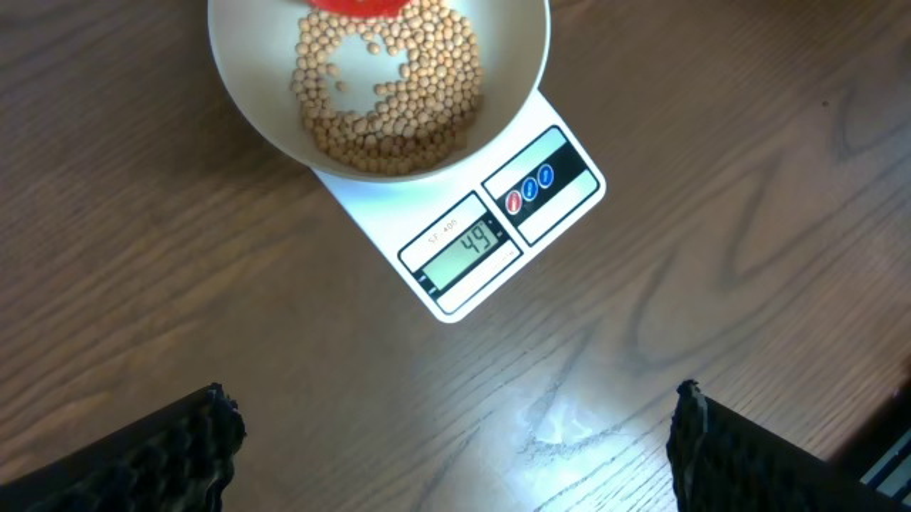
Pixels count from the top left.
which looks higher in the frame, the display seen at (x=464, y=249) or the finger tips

The display seen at (x=464, y=249) is higher in the frame.

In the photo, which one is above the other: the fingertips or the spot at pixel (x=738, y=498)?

In the photo, the fingertips are above the spot at pixel (x=738, y=498).

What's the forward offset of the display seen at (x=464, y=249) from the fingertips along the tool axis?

21.0 centimeters ahead.

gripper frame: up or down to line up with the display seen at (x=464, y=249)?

It's down.

